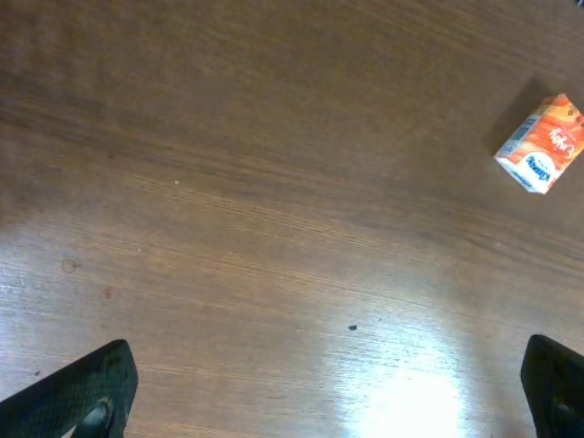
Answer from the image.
the small orange pack seen at [556, 133] depth along approach from fingertips: 27.3 cm
the small orange pack seen at [556, 133] lateral side vs the fingertips: right
